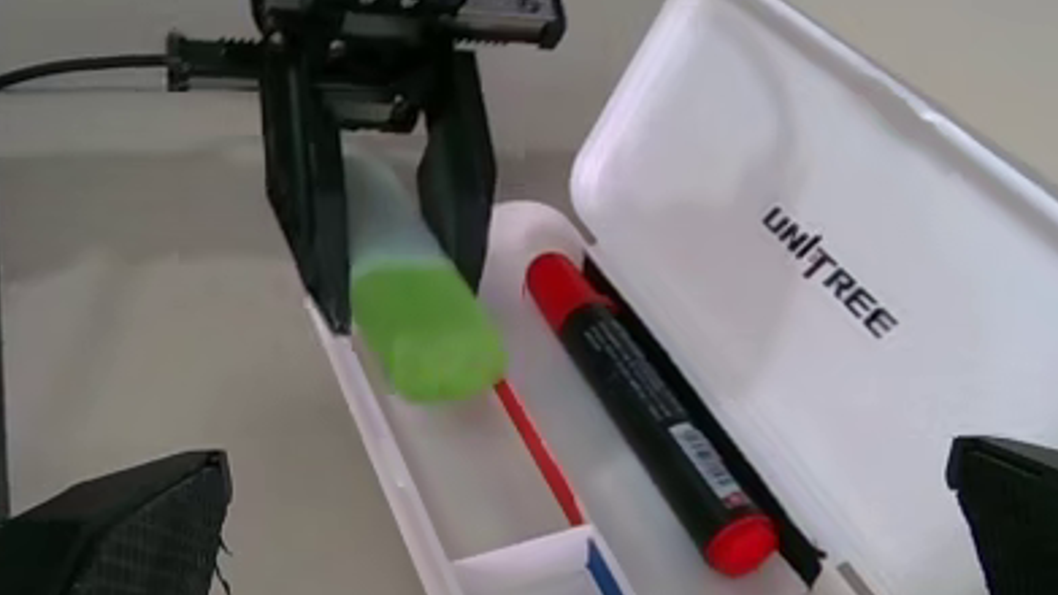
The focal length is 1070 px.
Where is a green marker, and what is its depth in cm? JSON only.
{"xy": [437, 347], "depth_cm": 23.9}
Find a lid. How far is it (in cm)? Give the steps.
Location: (853, 274)
Edge pixels: (729, 431), (990, 153)
Span in pixels = sqrt((990 - 729)^2 + (431 - 153)^2) = 381 px
Real span ≈ 9.2 cm
Distance = focal length * real span / span in pixels = 1070 * 9.2 / 381 = 25.8 cm
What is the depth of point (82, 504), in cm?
8.0
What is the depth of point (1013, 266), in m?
0.227
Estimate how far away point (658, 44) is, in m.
0.315
